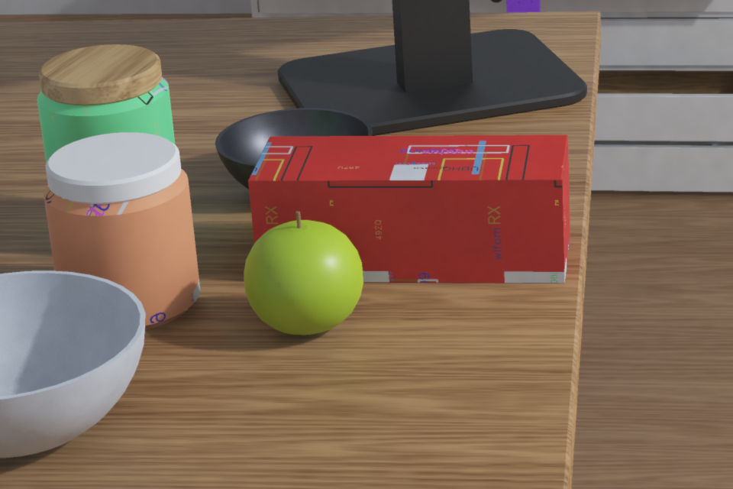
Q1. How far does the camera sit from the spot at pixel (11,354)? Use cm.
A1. Roughly 115.8 centimetres.

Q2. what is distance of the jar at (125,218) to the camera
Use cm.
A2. Roughly 117.5 centimetres.

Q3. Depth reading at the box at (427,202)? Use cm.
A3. Roughly 122.4 centimetres.

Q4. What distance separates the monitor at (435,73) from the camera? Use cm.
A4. Roughly 153.2 centimetres.

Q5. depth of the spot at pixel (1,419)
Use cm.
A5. Roughly 102.8 centimetres.

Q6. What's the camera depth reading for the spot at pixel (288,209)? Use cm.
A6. Roughly 124.0 centimetres.

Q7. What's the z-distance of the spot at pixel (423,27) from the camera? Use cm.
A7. Roughly 151.4 centimetres.

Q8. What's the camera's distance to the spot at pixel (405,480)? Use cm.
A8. Roughly 103.7 centimetres.

